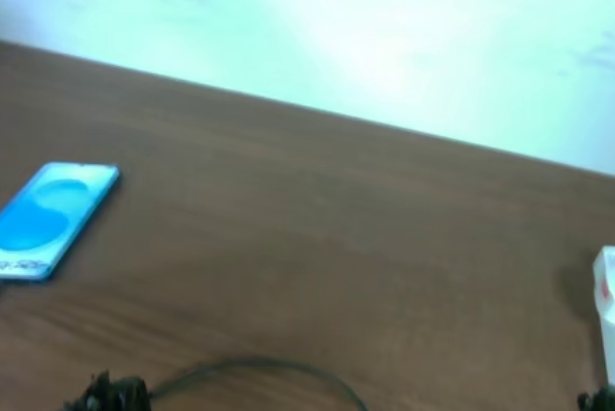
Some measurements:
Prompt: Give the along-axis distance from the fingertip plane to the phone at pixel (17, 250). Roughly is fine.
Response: 10 in

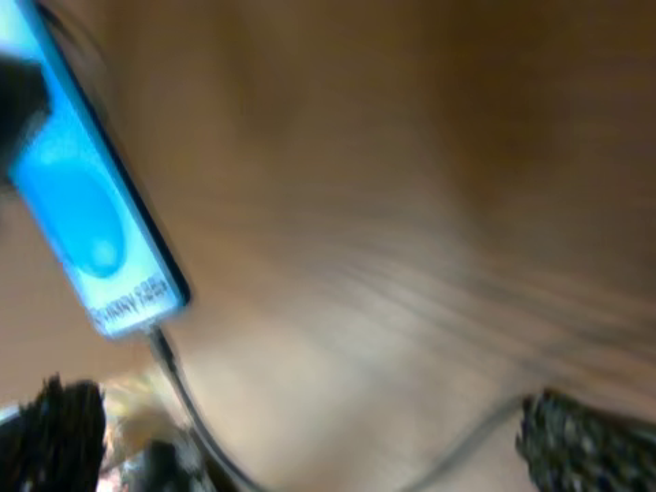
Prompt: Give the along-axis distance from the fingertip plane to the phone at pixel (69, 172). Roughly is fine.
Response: 4 in

